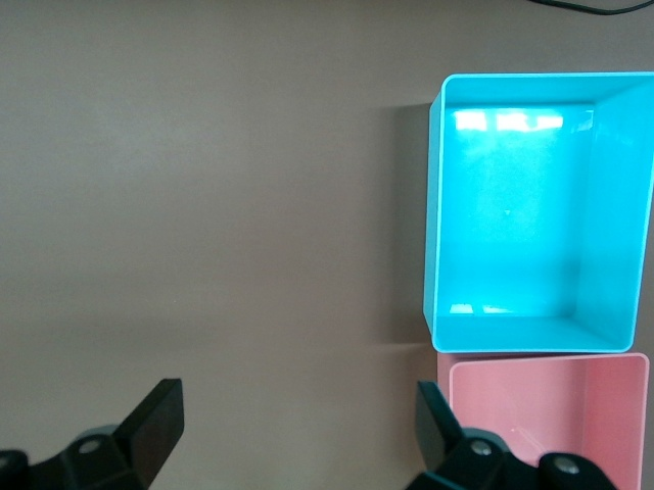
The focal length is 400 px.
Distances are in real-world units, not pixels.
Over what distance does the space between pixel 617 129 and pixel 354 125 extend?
0.325m

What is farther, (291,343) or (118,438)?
(291,343)

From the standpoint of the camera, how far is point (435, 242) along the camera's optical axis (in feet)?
1.537

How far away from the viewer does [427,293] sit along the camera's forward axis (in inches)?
20.69

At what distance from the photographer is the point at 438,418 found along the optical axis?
0.120 m

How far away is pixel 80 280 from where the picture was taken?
1.849ft

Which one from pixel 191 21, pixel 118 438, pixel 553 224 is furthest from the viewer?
pixel 553 224

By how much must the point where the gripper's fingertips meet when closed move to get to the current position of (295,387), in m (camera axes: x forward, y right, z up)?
(0.424, -0.039, -0.150)

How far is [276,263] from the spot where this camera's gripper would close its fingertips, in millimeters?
399

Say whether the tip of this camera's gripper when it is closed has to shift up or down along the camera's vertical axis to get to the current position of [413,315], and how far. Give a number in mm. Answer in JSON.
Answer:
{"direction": "down", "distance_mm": 40}

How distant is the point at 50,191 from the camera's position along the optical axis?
0.543 metres

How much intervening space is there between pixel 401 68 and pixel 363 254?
250mm

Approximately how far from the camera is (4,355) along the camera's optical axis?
58.3cm

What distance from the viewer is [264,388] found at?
1.930 feet

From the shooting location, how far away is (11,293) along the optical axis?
0.567 metres

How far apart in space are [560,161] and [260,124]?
40.9cm

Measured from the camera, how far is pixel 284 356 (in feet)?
1.902

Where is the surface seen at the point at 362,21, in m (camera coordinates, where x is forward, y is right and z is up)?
(0.502, 0.042, 0.287)

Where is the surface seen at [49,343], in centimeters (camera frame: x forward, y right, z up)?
(58.0, -41.5, -14.4)

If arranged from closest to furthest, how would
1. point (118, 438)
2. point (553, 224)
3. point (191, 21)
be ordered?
point (118, 438)
point (191, 21)
point (553, 224)

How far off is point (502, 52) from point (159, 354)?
631mm

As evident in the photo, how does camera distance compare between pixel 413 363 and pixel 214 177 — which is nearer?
pixel 214 177

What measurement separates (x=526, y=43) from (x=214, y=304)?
54.6cm

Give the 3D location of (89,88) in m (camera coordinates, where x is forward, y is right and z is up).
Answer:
(0.520, -0.319, 0.211)

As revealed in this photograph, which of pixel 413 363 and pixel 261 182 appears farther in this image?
pixel 413 363

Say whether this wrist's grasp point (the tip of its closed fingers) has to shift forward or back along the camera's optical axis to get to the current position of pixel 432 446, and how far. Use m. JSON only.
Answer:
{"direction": "back", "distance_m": 0.041}

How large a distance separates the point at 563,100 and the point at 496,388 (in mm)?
412
